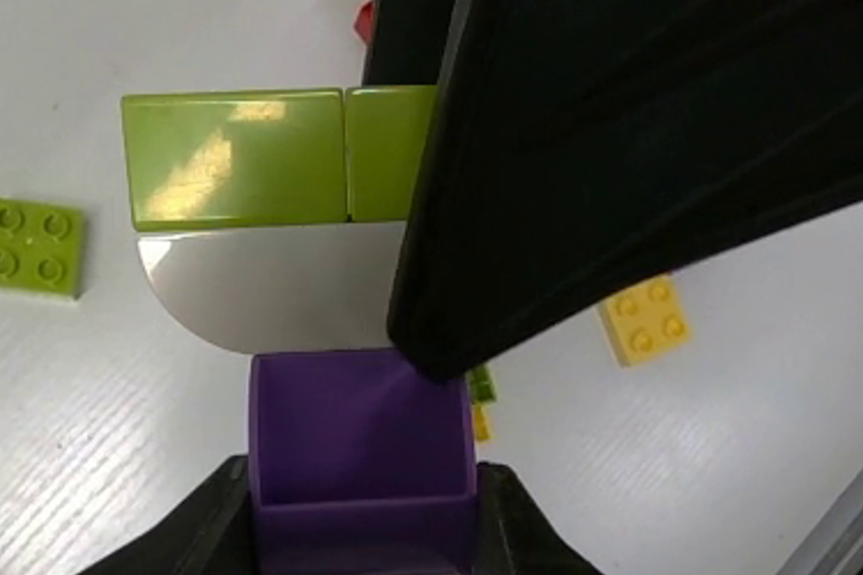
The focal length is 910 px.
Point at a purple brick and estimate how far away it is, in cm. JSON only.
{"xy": [355, 431], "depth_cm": 13.9}
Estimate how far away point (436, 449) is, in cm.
13.9
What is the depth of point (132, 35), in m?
0.346
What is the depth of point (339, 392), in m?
0.140
